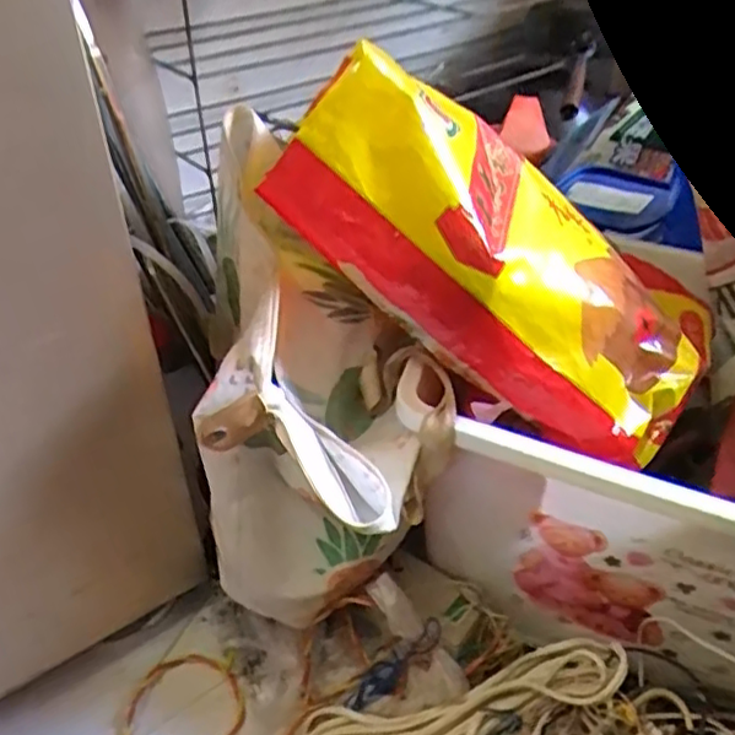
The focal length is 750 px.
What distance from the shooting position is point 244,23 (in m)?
1.474

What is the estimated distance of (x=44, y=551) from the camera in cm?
70.9

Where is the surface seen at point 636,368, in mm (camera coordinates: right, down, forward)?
(240, 1, 670)

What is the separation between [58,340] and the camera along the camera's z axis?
0.590 meters

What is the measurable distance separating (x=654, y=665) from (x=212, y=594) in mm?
471

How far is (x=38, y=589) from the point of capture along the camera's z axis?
28.16 inches

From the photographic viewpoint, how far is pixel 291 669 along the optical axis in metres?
0.735

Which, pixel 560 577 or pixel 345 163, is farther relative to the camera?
pixel 560 577

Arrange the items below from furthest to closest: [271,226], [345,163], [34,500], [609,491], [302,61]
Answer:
1. [302,61]
2. [271,226]
3. [34,500]
4. [609,491]
5. [345,163]

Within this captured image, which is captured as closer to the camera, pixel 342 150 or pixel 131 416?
pixel 342 150

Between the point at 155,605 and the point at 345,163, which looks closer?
the point at 345,163

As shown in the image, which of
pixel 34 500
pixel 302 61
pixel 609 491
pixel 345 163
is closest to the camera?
pixel 345 163

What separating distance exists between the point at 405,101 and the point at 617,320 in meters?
0.261

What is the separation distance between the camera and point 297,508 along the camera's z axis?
0.699 m

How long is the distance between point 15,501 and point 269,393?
288 millimetres

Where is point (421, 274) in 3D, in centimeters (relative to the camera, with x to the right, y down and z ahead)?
(4.3, -7.5, 60.1)

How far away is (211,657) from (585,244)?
0.579m

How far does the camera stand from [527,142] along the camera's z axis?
1.155 metres

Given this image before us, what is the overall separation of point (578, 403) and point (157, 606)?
1.621ft

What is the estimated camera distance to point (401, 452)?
0.659 meters

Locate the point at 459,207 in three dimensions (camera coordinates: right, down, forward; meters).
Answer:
(0.071, -0.123, 0.579)

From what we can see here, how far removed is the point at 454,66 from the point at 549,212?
3.992 ft

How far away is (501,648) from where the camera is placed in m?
0.730
